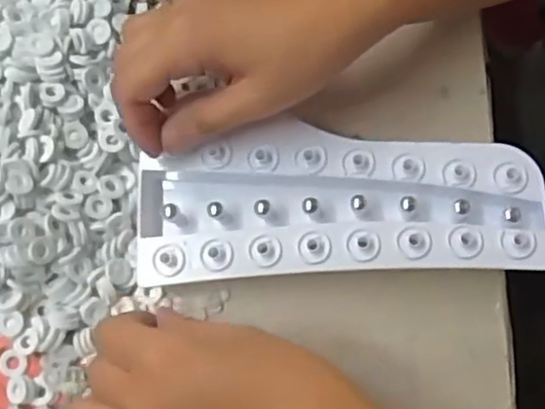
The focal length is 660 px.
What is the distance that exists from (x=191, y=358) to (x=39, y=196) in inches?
5.98

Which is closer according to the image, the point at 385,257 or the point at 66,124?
the point at 385,257

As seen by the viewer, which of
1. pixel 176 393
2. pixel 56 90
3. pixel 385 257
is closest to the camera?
pixel 176 393

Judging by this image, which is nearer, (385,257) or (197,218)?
(385,257)

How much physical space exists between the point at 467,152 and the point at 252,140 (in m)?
0.123

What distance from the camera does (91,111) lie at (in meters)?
0.418

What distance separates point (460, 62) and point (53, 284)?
279 millimetres

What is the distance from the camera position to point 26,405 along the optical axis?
37.7 centimetres

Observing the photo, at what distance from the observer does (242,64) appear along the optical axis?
0.329 m

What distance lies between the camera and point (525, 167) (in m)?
0.361

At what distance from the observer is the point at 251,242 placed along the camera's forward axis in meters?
0.371

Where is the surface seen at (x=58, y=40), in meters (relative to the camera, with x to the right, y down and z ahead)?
(-0.131, -0.101, 0.406)

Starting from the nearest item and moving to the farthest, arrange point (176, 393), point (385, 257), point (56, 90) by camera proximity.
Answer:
point (176, 393) → point (385, 257) → point (56, 90)

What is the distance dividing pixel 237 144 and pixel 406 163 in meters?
0.098

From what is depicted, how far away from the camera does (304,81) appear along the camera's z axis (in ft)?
1.113

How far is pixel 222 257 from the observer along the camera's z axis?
1.215 feet

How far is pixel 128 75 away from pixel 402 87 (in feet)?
0.566

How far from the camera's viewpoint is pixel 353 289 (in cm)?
39.2

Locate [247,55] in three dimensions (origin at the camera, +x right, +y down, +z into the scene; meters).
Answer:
(-0.012, -0.074, 0.327)

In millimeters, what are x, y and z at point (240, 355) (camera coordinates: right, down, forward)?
(-14, 68, 296)

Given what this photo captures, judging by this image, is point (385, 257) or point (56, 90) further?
point (56, 90)

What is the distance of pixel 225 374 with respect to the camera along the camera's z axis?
11.30 inches

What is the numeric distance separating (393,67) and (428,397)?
0.657 feet
